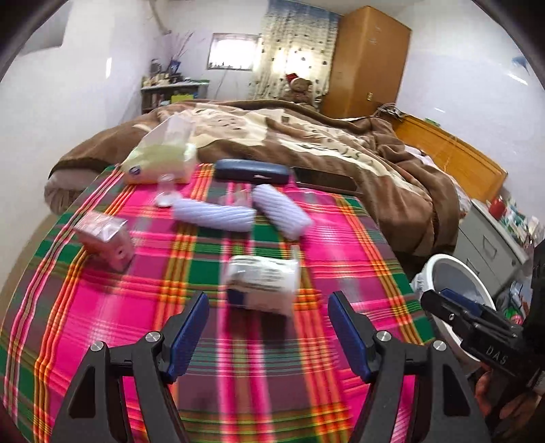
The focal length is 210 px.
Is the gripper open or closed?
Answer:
The gripper is open.
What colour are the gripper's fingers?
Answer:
Black
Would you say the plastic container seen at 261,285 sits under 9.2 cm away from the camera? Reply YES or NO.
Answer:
NO
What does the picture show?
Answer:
A black gripper reaches over a plaid blanket scattered with crumpled paper cups and other small items, with a camouflage-patterned cover behind and a white bin to the right.
